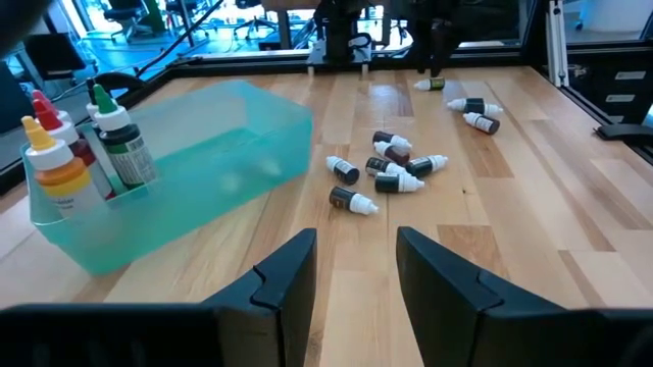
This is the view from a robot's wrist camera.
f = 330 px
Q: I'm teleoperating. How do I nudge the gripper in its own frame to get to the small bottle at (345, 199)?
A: 0.005 m to the right / 0.062 m down / 0.190 m forward
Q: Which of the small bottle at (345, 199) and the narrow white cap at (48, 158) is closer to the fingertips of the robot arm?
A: the small bottle
